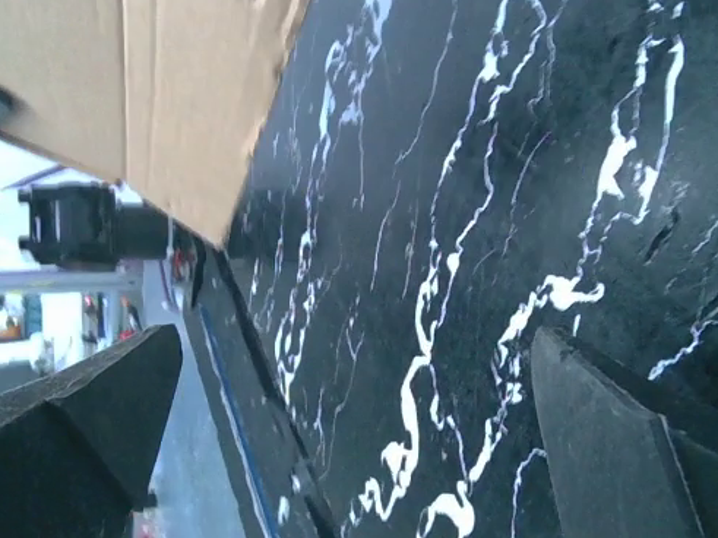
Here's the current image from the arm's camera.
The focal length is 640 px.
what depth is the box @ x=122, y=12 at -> Approximately 183 mm.
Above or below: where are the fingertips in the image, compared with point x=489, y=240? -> Below.
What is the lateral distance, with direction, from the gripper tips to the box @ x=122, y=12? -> Left by 67 mm.
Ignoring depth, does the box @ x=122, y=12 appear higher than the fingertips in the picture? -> Yes.
